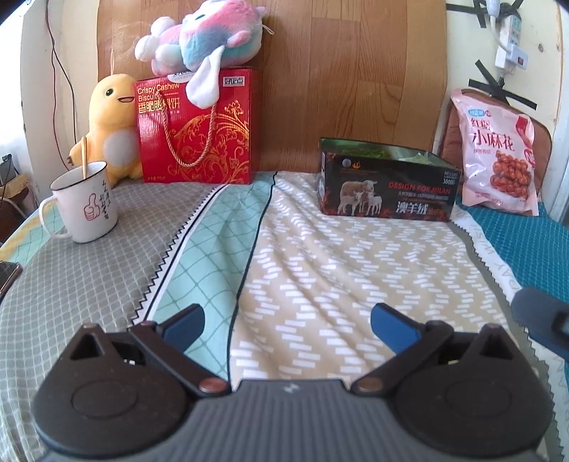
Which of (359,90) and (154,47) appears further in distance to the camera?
(359,90)

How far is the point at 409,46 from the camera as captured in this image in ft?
1.095

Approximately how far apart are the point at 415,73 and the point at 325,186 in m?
0.299

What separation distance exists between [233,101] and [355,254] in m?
0.279

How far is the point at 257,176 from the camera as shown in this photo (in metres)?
0.445

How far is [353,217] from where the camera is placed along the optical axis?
33.4cm

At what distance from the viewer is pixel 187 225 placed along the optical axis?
0.281m

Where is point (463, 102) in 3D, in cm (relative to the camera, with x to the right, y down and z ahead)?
(32.3, -26.7, 36.5)

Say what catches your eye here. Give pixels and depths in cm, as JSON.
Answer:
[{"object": "pink snack bag", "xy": [498, 153], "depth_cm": 34.1}, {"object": "black open box", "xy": [388, 185], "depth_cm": 30.9}, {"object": "red biscuit gift box", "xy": [196, 128], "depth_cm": 36.4}, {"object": "wooden board", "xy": [338, 78], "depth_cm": 39.4}, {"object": "plush toy", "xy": [199, 39], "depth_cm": 25.9}, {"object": "white mug", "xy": [84, 203], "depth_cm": 23.6}]

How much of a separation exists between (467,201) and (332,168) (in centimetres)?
27.0

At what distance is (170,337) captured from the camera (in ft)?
0.301

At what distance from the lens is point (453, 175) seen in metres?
0.300

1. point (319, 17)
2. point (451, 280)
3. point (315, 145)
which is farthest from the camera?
point (315, 145)

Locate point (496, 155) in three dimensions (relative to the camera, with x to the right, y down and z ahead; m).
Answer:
(0.363, -0.157, 0.343)

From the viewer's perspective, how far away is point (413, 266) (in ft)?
0.819

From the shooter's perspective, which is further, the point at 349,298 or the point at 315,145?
the point at 315,145

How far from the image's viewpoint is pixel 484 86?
362 millimetres

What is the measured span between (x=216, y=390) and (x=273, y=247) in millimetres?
204
